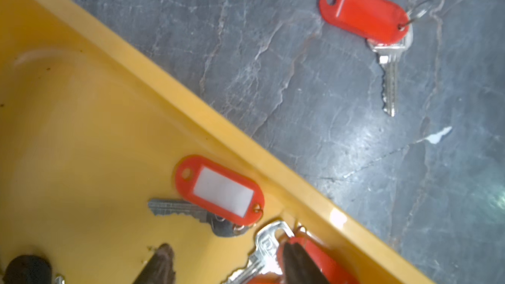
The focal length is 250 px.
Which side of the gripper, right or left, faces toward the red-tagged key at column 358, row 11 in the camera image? Right
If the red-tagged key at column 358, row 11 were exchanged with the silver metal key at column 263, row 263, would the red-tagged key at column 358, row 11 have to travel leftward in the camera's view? Yes
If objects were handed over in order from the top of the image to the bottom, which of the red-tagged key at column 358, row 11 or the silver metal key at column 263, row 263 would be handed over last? The silver metal key
